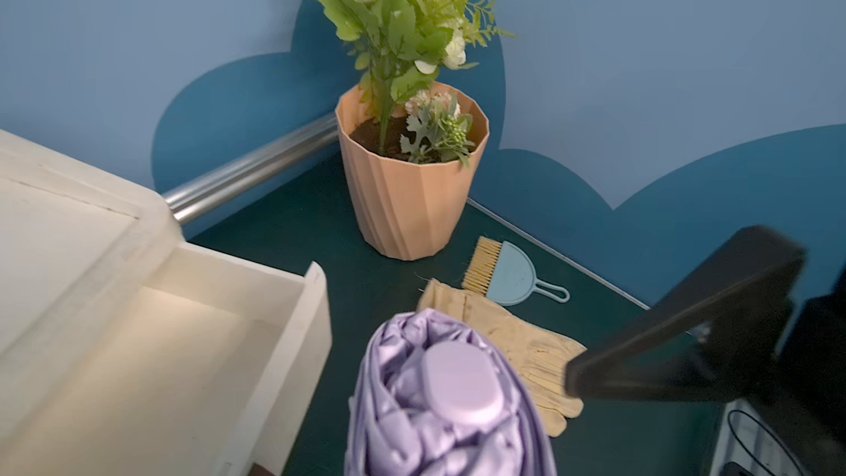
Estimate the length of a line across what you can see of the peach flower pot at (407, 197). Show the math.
Actual size ≈ 16.6 cm
Edge pixels: (346, 175), (476, 168)
Size in pixels = √((476 - 346)² + (175 - 168)²) = 130 px
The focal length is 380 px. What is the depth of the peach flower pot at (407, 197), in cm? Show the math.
Distance from the camera = focal length × actual size / size in pixels = 380 × 16.6 / 130 = 48.5 cm
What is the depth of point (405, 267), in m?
0.559
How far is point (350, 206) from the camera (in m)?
0.617
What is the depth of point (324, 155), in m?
0.673
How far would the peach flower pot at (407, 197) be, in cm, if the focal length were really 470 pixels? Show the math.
Distance from the camera = focal length × actual size / size in pixels = 470 × 16.6 / 130 = 60.0 cm
